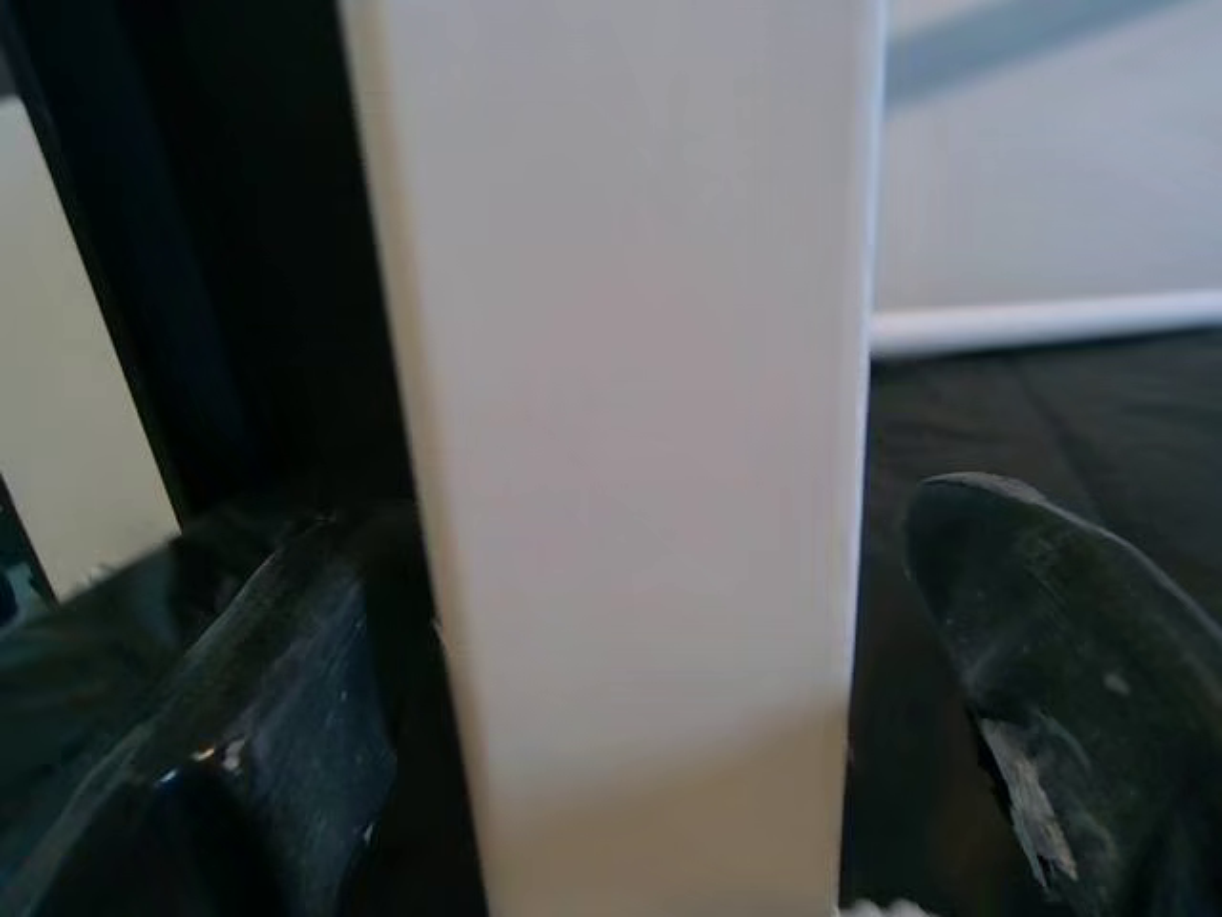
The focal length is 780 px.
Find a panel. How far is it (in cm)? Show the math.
Location: (631, 384)
Edge pixels: (413, 458), (862, 458)
Size in pixels = 862 − 413 = 449 px
Physical size ≈ 3.9 cm
Distance = focal length × physical size ÷ size in pixels = 780 × 3.9 ÷ 449 = 6.8 cm
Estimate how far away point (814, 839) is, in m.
0.08
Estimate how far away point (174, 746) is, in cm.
5.6
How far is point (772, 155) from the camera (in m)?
0.06
